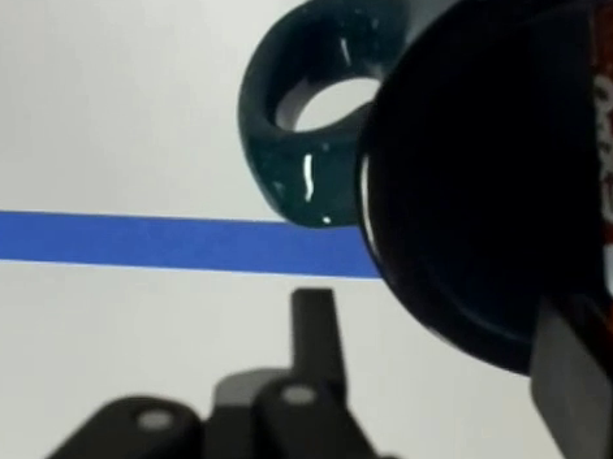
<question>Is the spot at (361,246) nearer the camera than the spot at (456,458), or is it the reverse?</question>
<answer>The spot at (361,246).</answer>
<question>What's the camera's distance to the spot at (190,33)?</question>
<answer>275 mm.</answer>
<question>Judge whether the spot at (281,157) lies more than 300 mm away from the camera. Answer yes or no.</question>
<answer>No.</answer>
